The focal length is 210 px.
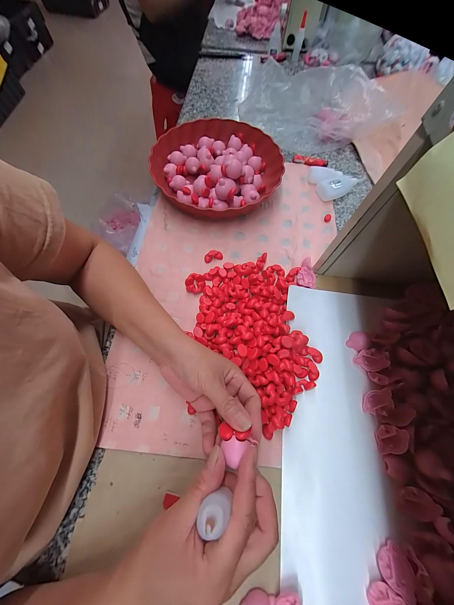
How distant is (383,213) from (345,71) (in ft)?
1.371

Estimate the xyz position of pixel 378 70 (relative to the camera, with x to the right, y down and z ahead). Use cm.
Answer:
(42.5, -64.9, 58.6)

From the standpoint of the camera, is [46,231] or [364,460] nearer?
[46,231]

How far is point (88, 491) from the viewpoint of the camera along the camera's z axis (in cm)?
24.1

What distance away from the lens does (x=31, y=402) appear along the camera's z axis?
0.574 feet

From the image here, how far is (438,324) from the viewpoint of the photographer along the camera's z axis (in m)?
0.281

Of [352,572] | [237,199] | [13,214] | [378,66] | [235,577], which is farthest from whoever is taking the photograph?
[378,66]

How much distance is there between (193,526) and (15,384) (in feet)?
0.587

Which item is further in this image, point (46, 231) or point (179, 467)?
point (179, 467)

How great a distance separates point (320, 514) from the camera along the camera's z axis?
0.765 feet

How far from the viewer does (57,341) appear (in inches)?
7.52

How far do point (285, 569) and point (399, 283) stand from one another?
38.5 centimetres

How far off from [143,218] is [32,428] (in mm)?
339

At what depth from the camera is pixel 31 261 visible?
205 mm

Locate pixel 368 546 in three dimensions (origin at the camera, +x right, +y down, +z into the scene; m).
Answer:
(0.149, 0.257, 0.216)

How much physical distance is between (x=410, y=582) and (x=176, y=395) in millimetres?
295

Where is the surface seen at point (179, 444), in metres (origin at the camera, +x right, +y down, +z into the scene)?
(-0.059, 0.176, 0.258)

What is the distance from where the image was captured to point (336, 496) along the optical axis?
0.237 metres

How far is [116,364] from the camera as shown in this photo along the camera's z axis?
0.292 m

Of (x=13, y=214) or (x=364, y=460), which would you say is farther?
(x=364, y=460)

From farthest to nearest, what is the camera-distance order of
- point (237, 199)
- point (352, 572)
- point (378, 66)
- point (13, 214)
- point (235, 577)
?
point (378, 66) → point (237, 199) → point (352, 572) → point (13, 214) → point (235, 577)

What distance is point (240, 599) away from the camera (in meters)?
0.210

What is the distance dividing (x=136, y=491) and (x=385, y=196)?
41.6 cm
